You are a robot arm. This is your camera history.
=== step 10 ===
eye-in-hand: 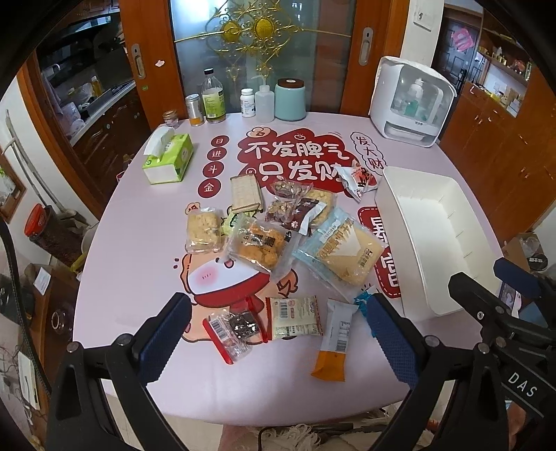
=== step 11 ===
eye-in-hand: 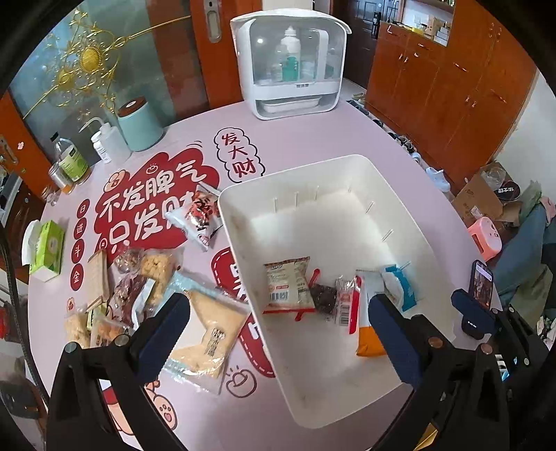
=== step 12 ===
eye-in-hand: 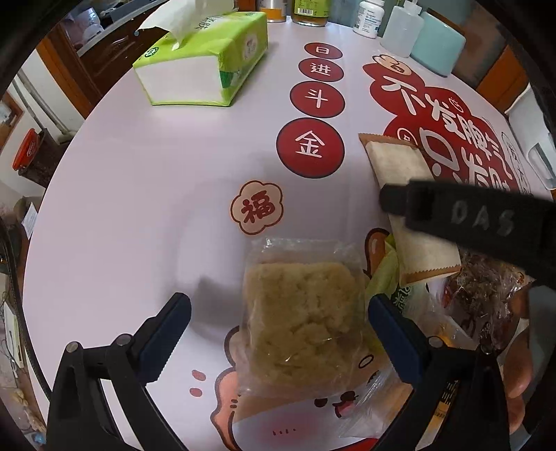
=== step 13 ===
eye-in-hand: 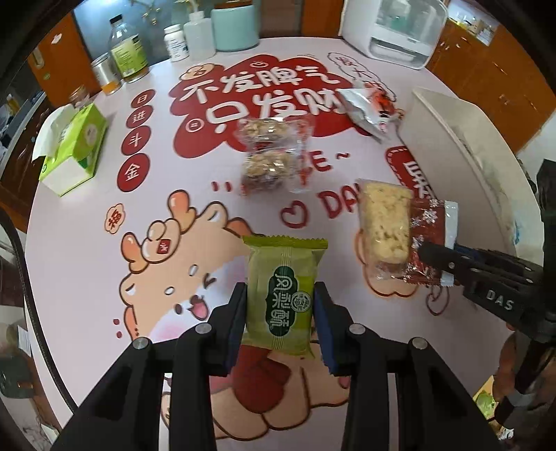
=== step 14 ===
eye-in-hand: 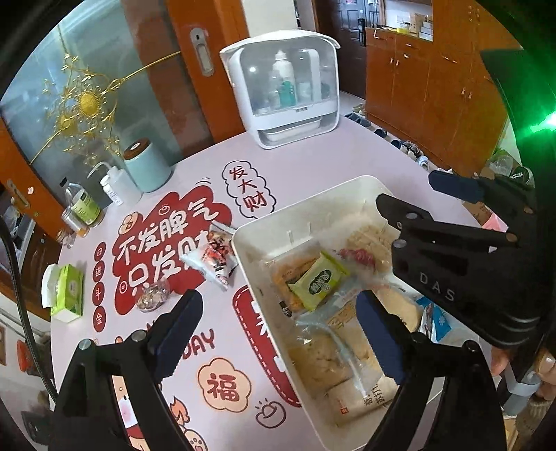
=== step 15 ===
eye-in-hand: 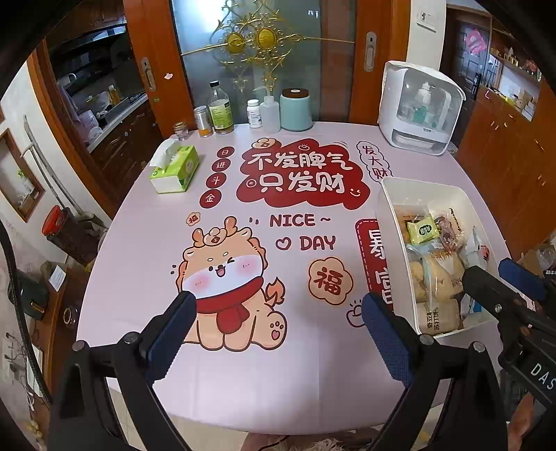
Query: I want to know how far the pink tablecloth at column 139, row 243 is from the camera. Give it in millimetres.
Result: ~433 millimetres.
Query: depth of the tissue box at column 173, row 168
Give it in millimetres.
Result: ~477 millimetres.
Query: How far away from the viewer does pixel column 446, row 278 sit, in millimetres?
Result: ~274 millimetres.
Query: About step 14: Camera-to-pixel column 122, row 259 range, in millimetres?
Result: ~410 millimetres.
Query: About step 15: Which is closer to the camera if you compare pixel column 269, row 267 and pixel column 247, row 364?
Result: Pixel column 247, row 364.
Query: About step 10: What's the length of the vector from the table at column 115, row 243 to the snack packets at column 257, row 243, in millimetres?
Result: ~342 millimetres.
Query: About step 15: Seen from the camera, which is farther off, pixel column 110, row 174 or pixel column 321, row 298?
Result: Pixel column 110, row 174.
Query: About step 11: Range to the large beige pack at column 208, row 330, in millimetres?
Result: ~250 millimetres.
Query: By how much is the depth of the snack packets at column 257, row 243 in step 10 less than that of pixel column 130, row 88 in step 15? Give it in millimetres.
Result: 1067 millimetres.
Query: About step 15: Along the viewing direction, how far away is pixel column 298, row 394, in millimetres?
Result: ~253 millimetres.
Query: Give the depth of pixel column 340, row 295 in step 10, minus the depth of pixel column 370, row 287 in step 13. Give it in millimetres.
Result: 151 millimetres.
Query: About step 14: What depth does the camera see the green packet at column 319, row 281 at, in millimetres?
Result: ~257 millimetres.
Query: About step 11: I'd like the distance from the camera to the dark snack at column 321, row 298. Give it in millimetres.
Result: ~279 millimetres.
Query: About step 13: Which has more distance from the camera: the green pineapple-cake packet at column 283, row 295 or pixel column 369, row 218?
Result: Pixel column 369, row 218.
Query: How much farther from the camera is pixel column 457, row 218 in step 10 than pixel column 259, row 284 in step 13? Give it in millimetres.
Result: 279 millimetres.
